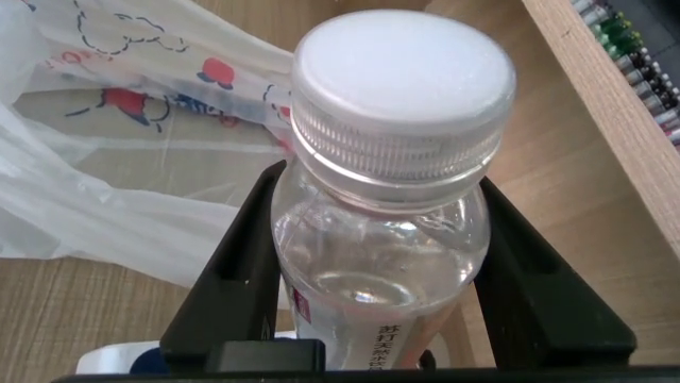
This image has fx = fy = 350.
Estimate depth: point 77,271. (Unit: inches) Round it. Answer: Roughly 8 in.
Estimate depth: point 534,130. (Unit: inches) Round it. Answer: Roughly 16 in.
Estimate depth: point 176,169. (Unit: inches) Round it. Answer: Roughly 11 in.
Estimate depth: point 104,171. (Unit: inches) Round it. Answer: Roughly 10 in.
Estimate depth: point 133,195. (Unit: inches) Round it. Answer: Roughly 6 in.
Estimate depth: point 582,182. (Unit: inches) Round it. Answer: Roughly 13 in.
